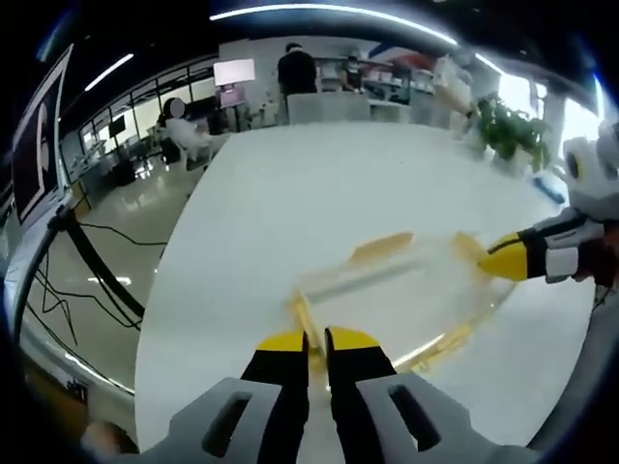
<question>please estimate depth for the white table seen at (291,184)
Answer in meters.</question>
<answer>About 0.384 m.</answer>
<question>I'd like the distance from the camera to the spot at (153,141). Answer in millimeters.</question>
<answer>About 3061 mm.</answer>
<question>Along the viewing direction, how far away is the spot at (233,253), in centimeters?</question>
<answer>About 24.7 cm.</answer>
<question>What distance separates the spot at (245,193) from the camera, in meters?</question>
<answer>About 0.367 m.</answer>
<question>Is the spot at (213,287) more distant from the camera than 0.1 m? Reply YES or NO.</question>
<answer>YES.</answer>
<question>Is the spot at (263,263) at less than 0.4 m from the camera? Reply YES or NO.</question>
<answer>YES.</answer>
